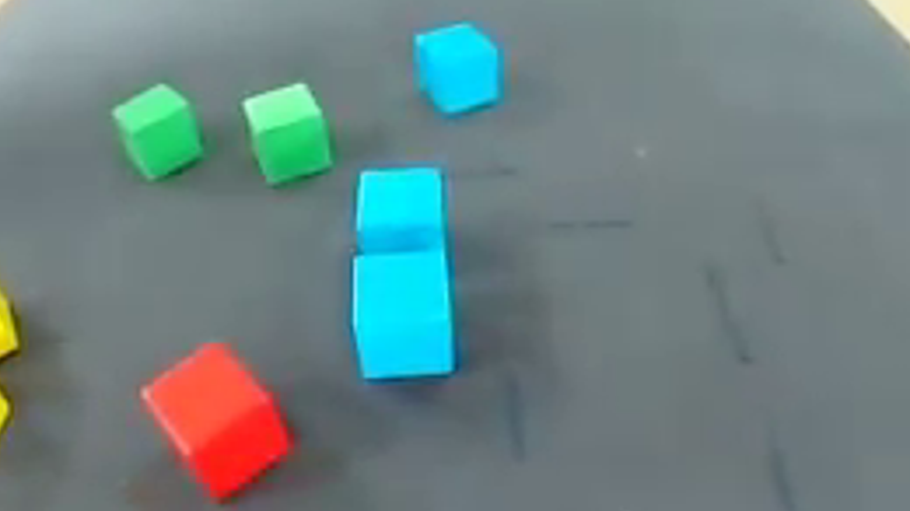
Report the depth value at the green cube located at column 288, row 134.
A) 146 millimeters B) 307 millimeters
B
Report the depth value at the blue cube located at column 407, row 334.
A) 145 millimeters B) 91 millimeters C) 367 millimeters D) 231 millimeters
D
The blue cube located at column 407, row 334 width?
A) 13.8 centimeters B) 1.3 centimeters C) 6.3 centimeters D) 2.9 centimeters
D
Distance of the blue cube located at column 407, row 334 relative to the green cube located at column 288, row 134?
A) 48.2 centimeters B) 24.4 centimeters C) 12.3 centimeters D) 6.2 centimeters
C
